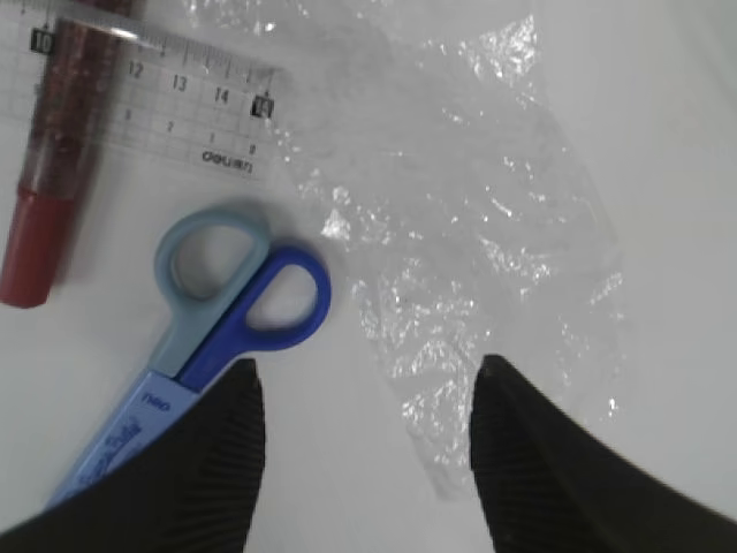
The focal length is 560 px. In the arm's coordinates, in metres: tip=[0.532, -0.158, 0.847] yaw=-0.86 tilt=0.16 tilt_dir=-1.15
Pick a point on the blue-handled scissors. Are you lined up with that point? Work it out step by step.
Blue-handled scissors: pixel (220, 307)
Spot straight below the gripper: (331, 250)
Gap right in the image ≈ -0.035 m
Gap up in the image ≈ -0.013 m
Image right, in the arm's axes = (cos(yaw), sin(yaw)) = (cos(-0.86), sin(-0.86)) = (0.652, -0.758)
Image up, in the arm's axes = (-sin(yaw), cos(yaw)) = (0.758, 0.652)
Move = gap right × image right + gap up × image up = -0.035 × (0.652, -0.758) + (-0.013) × (0.758, 0.652) = (-0.033, 0.018) m
Target = tip + move = (0.532, -0.158) + (-0.033, 0.018) = (0.499, -0.140) m
Length of the move = √((-0.033)² + 0.018²) = 0.038 m
Lined up (within 0.02 m)? 0.038 ≥ 0.02, so no
